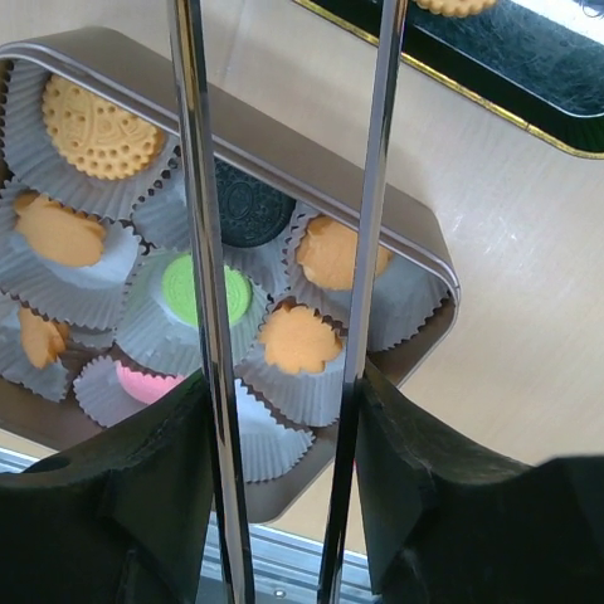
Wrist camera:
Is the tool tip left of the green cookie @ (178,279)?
No.
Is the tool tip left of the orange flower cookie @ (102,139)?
No.
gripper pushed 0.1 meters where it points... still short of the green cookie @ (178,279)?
No.
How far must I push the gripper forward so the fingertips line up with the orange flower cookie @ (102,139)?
Around 10.3 centimeters forward.
